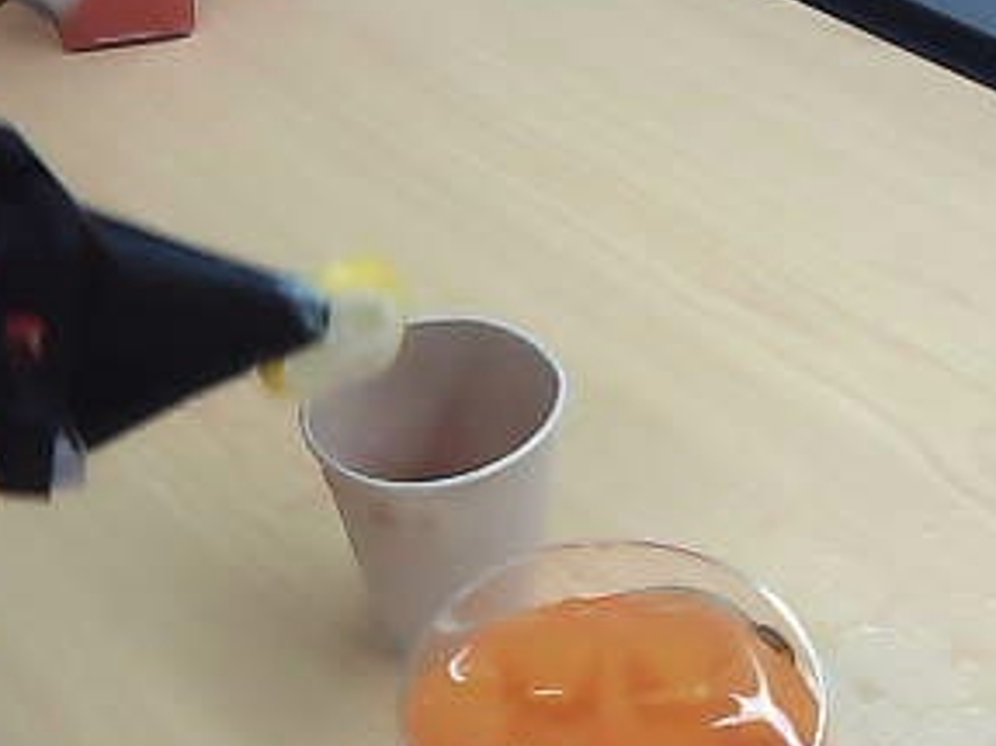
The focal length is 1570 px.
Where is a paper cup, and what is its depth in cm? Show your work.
Location: (404, 494)
Endpoints: (349, 531), (561, 368)
Apparent size = sqrt((561 - 349)^2 + (531 - 368)^2) = 267 px
Real size: about 7.6 cm
Depth = focal length * real size / apparent size = 1570 * 7.6 / 267 = 44.7 cm
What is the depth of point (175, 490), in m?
0.557
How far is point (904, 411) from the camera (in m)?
0.575
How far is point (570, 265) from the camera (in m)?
0.642
